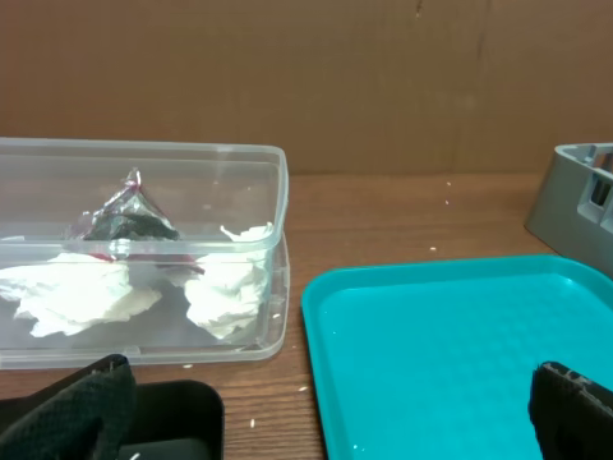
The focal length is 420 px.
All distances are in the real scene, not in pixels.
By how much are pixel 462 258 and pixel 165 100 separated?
0.418 metres

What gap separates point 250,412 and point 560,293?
1.011ft

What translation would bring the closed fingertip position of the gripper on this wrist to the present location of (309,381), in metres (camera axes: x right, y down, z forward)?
(-0.003, 0.074, 0.202)

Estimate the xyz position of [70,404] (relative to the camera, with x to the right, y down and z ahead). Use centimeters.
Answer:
(-4.1, 3.1, 7.6)

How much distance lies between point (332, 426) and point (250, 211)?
0.787 feet

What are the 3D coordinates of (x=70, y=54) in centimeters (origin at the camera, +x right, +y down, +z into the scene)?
(-28.0, -20.9, 51.1)

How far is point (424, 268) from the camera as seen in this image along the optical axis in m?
0.393

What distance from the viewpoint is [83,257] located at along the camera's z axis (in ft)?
0.846

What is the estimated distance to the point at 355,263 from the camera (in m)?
0.423

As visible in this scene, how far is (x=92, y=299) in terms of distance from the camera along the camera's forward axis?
0.283 m

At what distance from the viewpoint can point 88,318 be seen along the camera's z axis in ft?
0.964

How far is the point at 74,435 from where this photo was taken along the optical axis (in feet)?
0.254

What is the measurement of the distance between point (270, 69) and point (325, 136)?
117 mm

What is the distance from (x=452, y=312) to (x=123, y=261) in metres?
0.266

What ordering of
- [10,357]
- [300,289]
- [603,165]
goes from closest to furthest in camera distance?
[10,357], [300,289], [603,165]

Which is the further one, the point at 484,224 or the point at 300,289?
the point at 484,224

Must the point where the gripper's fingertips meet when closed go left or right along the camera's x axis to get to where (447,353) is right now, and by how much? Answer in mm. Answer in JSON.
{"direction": "right", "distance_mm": 105}

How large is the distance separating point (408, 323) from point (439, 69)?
38.3 centimetres

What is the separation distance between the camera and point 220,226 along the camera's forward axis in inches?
17.66

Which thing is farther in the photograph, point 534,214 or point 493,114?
point 493,114

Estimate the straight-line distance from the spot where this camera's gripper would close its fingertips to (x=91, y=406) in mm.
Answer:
48

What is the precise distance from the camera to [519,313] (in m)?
0.359

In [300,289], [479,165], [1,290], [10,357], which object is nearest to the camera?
[1,290]

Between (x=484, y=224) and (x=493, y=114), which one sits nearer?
(x=484, y=224)

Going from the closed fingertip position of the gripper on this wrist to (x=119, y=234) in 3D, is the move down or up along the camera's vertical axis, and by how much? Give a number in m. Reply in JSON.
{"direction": "up", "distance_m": 0.031}

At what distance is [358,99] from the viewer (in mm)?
571

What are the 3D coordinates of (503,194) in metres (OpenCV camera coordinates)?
(0.285, -0.051, 0.580)
